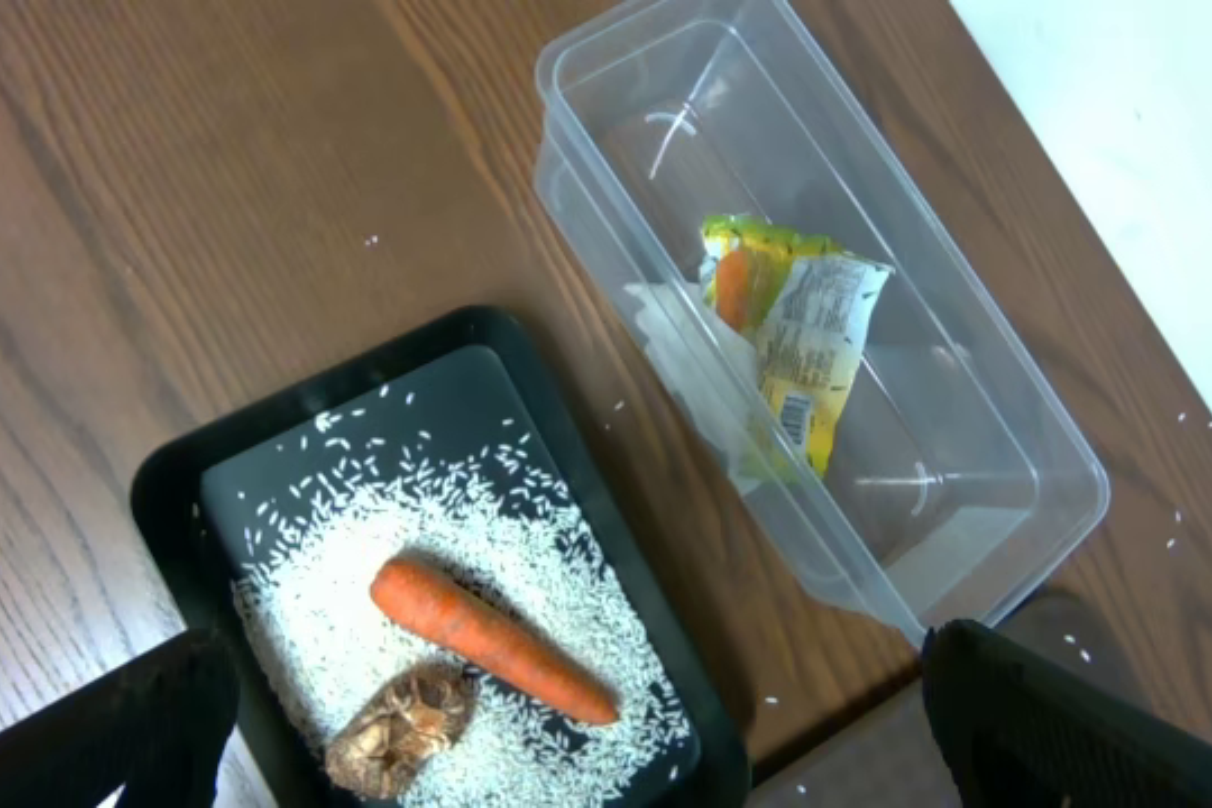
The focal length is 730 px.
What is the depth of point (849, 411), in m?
0.427
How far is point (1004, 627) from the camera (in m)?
0.428
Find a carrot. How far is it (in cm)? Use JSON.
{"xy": [420, 598], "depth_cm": 33.2}
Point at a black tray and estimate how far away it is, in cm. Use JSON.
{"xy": [200, 571], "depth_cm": 33.3}
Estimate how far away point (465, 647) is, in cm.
33.8
